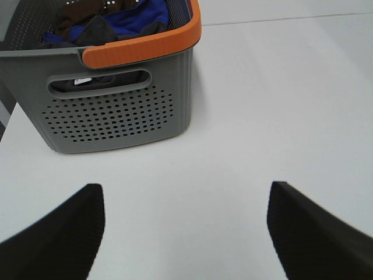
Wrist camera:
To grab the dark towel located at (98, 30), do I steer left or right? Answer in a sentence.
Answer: In this image, the dark towel located at (98, 30) sits on the gripper's left.
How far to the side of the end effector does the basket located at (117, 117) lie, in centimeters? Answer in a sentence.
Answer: The sideways correction needed to align the end effector with the basket located at (117, 117) is 8.9 cm to the left.
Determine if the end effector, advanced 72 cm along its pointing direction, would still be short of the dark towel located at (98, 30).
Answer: No.
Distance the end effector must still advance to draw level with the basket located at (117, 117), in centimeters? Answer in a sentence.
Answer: Only counting the approach direction, the basket located at (117, 117) is forward of the fingertip plane by 27.4 cm.
